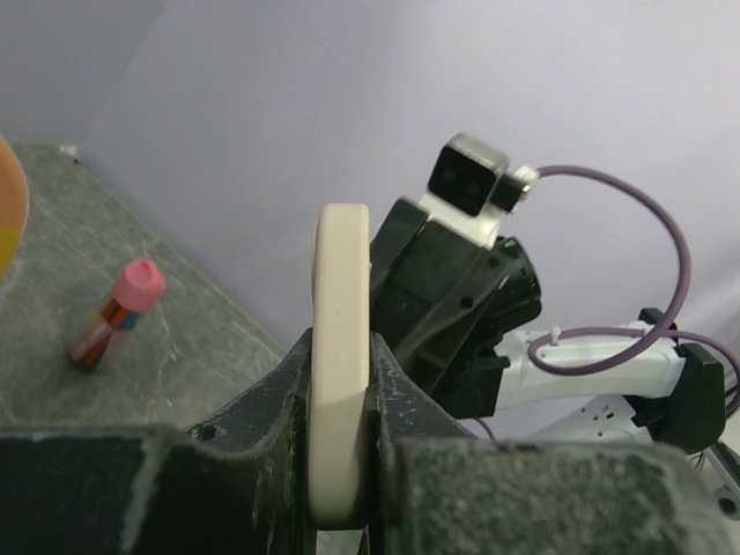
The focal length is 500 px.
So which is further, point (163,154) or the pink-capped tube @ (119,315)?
Point (163,154)
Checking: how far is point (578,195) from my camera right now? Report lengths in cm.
75.3 centimetres
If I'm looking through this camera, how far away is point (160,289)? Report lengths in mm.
482 millimetres
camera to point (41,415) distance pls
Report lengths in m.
0.437 metres
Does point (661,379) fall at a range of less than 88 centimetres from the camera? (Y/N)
Y
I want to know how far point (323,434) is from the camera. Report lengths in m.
0.094 metres
